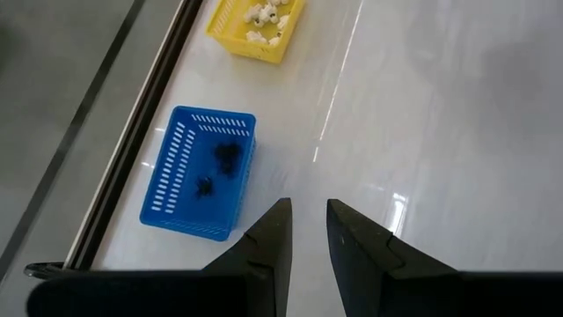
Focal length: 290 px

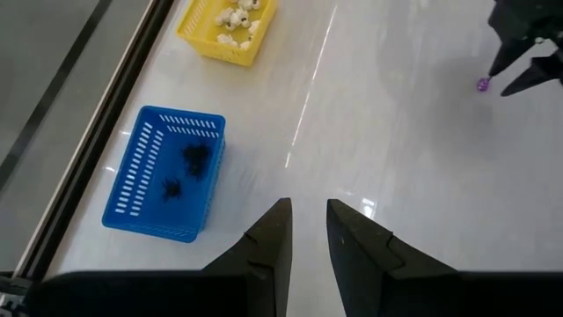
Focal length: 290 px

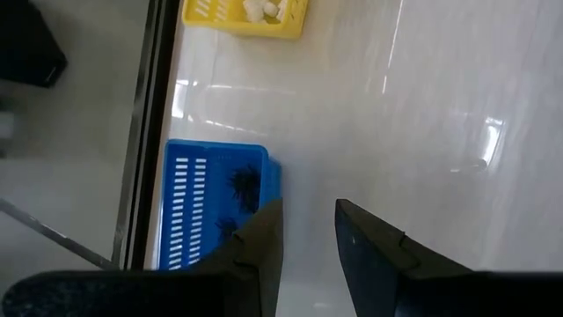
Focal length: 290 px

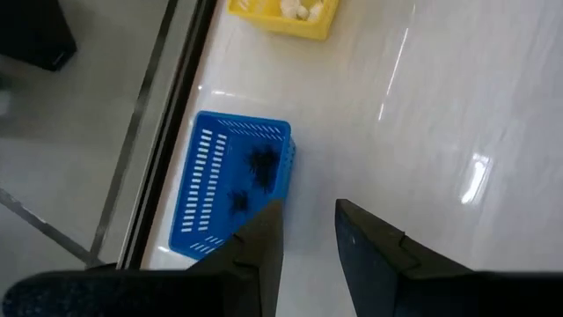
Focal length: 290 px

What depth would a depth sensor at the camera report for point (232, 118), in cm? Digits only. 29.3
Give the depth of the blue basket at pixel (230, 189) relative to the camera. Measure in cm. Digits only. 34.3
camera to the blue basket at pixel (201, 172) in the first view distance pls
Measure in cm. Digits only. 39.6
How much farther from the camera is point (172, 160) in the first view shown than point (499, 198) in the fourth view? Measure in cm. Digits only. 12.7
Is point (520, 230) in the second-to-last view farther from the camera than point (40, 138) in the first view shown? No
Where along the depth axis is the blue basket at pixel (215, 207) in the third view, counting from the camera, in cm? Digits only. 31.5
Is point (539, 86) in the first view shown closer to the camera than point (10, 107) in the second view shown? Yes
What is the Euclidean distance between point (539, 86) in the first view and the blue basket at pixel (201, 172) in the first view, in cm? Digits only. 45.5
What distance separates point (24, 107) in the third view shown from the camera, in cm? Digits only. 212.4
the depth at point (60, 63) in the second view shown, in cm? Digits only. 155.9
